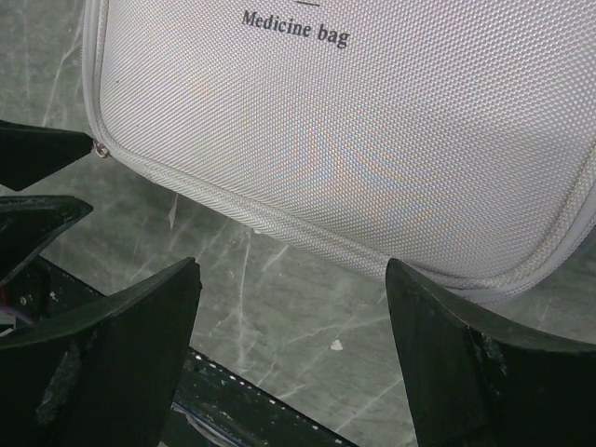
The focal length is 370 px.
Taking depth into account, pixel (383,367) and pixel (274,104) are 20.1 cm apart.
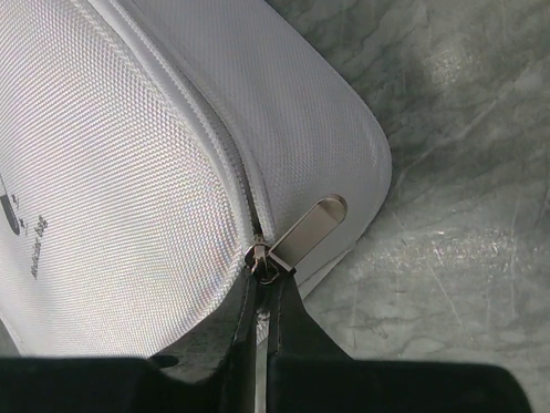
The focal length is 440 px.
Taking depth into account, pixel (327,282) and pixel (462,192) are 8.8 cm apart.
